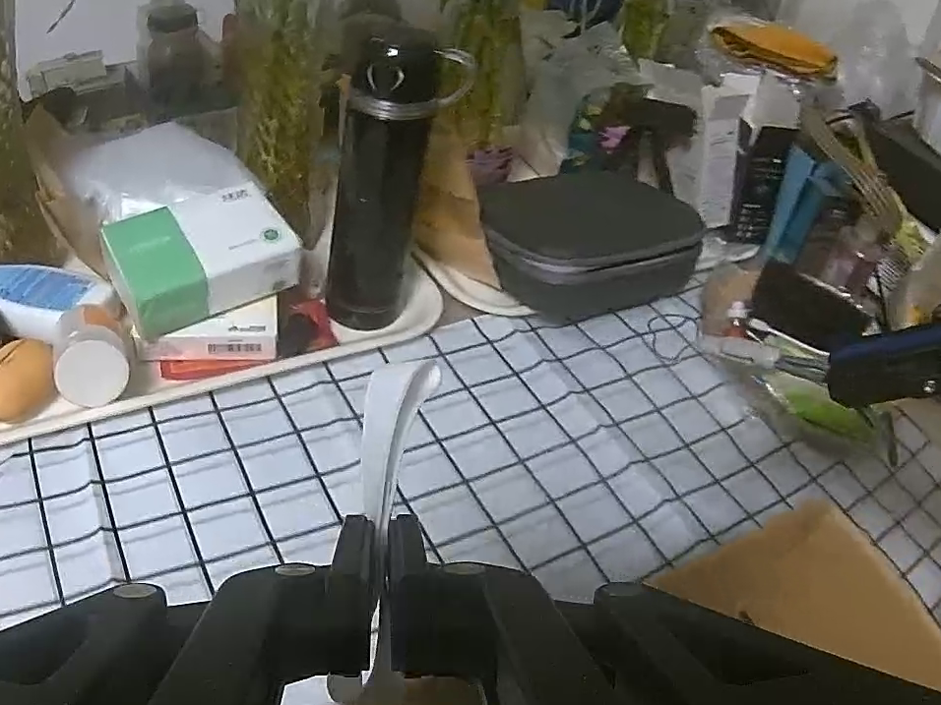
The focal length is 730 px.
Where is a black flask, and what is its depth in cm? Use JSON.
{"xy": [392, 103], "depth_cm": 46.9}
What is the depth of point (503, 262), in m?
0.60
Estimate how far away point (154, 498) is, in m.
0.45
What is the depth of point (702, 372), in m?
0.60
